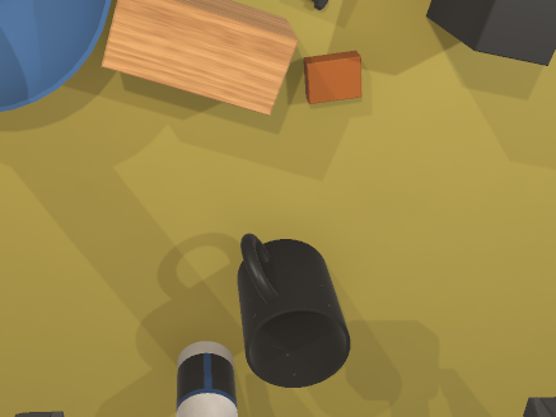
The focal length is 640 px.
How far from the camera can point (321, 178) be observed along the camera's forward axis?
48.3 cm

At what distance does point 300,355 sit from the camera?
492 millimetres

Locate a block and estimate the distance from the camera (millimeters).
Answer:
(199,42), 363 millimeters

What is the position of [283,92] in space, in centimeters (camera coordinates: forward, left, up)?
(44.5, -0.3, 8.1)

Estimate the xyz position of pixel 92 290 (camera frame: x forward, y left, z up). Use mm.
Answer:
(508, 150, -67)

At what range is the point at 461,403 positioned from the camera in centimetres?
61.9

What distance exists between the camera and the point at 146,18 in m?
0.352

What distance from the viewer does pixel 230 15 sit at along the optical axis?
1.205 ft

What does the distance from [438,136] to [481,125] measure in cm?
3.1

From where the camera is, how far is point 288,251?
490 millimetres

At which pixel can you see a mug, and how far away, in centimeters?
[293, 334], 51.3 centimeters

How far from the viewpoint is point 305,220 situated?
0.499 m

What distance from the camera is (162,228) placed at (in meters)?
0.487
